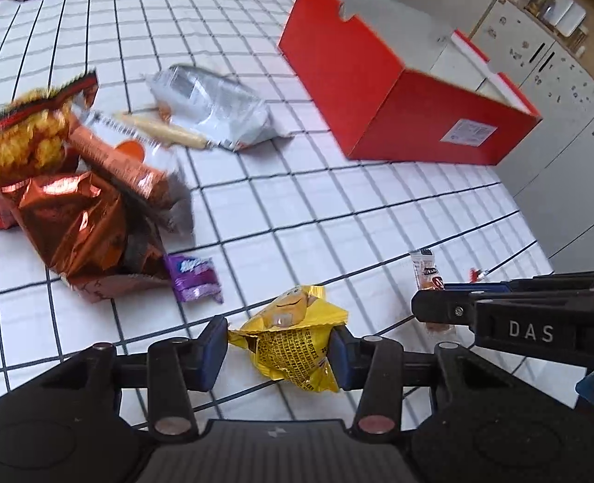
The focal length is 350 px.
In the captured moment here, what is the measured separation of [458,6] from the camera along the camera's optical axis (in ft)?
5.053

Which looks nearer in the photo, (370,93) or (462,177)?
(370,93)

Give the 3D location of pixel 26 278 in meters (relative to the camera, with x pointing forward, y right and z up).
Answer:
(0.163, -0.163, -0.023)

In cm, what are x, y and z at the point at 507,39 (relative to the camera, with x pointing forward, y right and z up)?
(140.0, 116.9, 108.9)

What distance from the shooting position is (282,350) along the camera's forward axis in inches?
5.59

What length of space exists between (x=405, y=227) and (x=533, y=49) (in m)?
1.828

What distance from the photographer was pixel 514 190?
1674 mm

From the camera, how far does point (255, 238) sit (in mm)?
237

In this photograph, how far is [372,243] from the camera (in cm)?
27.3

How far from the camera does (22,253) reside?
0.553 feet

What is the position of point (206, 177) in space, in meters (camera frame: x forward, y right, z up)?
(0.249, -0.067, 0.047)

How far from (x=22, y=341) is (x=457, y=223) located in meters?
0.378

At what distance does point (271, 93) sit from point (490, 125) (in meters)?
0.241

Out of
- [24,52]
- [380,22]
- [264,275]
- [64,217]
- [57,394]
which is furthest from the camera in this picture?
[380,22]

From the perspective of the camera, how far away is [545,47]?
48.94 inches

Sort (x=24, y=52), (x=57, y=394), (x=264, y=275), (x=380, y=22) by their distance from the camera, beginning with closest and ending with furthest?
(x=57, y=394)
(x=264, y=275)
(x=24, y=52)
(x=380, y=22)

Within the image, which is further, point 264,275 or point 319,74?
point 319,74

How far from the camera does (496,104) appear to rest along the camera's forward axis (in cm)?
29.0

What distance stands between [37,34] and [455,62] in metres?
0.594

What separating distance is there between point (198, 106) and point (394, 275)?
0.208 meters

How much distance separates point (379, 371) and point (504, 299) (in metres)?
0.070

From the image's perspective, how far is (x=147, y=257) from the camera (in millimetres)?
165

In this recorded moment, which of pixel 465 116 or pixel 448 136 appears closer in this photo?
pixel 465 116
